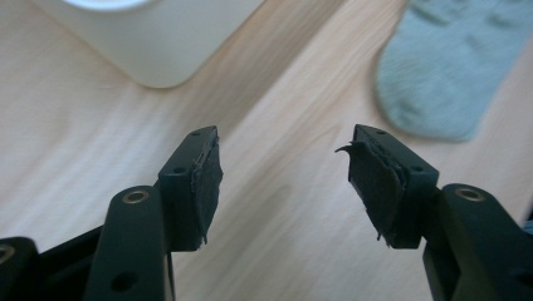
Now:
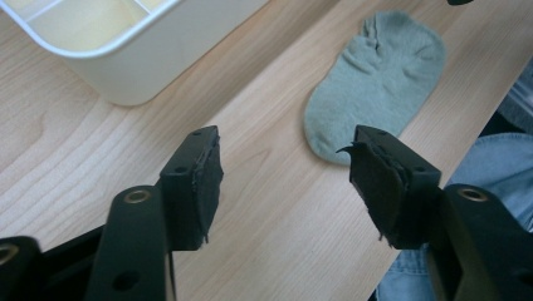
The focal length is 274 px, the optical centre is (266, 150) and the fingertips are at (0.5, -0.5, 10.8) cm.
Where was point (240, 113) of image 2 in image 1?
[297, 86]
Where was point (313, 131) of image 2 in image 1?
[392, 99]
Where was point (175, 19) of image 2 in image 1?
out of view
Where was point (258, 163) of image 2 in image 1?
[327, 144]
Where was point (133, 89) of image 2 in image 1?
[168, 68]
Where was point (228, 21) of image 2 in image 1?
out of view
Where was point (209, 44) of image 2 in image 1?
[252, 6]
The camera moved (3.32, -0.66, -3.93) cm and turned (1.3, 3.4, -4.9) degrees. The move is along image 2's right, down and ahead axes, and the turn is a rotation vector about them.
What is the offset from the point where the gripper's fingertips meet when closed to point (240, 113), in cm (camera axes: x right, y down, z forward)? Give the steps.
Same point in image 1: (297, 86)
Lens distortion: small
With the camera's turn undone = (297, 86) rotated by (-1.3, -3.4, 4.9) degrees = (286, 95)
Parallax in x = 286 - 240 = 46 px
Pixels from centre = 286 - 266 = 20 px
Depth = (focal length * move right - pixels from centre * move ahead) / parallax = (274 * 3.32 - 20 * (-3.93)) / 46 = (909.68 - (-78.6)) / 46 = 988.28 / 46 = 21.5 cm
Right of the camera = (x - centre x) * depth / focal length = (240 - 266) * 21.5 / 274 = -2.0 cm
Down from the camera = (y - centre y) * depth / focal length = (113 - 150) * 21.5 / 274 = -2.9 cm
Offset = (right, down, depth) - fingertips = (-2.0, -2.9, 21.5) - (0.5, -0.5, 10.8) = (-2.5, -2.4, 10.7) cm
If I closed now, would that point be between the fingertips? no
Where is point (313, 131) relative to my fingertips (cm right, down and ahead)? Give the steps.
Same point in image 1: (392, 99)
Lens distortion: small
With the camera's turn undone = (392, 99) rotated by (-1.3, -3.4, 4.9) degrees = (376, 117)
Parallax in x = 376 - 313 = 63 px
Pixels from centre = 376 - 266 = 110 px
Depth = (focal length * move right - pixels from centre * move ahead) / parallax = (274 * 3.32 - 110 * (-3.93)) / 63 = (909.68 - (-432.3)) / 63 = 1341.98 / 63 = 21.3 cm
Right of the camera = (x - centre x) * depth / focal length = (313 - 266) * 21.3 / 274 = 3.7 cm
Down from the camera = (y - centre y) * depth / focal length = (131 - 150) * 21.3 / 274 = -1.5 cm
Offset = (right, down, depth) - fingertips = (3.7, -1.5, 21.3) - (0.5, -0.5, 10.8) = (3.2, -1.0, 10.5) cm
If I closed now, would that point be between the fingertips? no
